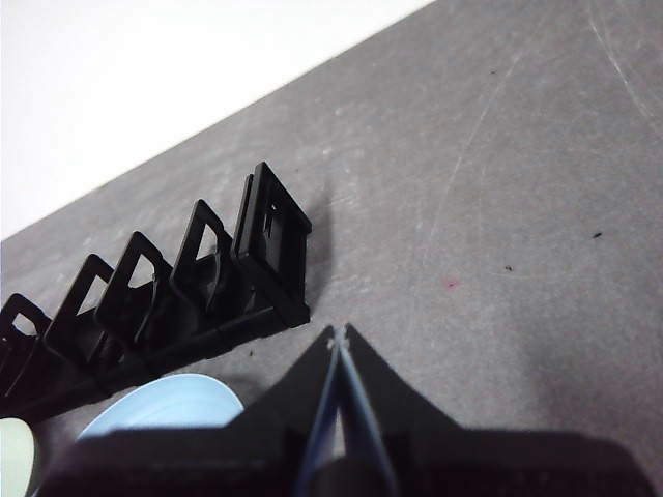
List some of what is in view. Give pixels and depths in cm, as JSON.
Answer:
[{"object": "blue plate", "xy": [170, 404], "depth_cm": 34.6}]

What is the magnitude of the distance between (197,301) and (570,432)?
0.835 feet

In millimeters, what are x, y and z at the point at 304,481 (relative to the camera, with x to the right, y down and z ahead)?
(-6, 37, 74)

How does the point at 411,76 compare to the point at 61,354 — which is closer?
the point at 61,354

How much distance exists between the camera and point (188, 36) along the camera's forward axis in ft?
2.319

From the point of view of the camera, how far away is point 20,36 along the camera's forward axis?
695 mm

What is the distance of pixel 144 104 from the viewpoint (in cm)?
76.8

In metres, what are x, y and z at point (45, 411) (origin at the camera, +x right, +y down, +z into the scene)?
(-0.263, 0.147, 0.419)

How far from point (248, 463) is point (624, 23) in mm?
489

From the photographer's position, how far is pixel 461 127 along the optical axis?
0.419 meters

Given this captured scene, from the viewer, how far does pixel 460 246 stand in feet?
1.058

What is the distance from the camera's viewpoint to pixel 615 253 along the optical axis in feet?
0.858

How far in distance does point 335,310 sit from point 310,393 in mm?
253

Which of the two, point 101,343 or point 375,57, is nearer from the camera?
point 101,343

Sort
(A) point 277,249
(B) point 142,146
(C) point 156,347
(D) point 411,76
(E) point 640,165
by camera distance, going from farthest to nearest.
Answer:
(B) point 142,146 → (D) point 411,76 → (C) point 156,347 → (A) point 277,249 → (E) point 640,165

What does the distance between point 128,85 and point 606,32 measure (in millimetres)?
666

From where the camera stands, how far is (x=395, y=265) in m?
0.341

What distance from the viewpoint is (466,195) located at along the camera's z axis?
0.355 meters
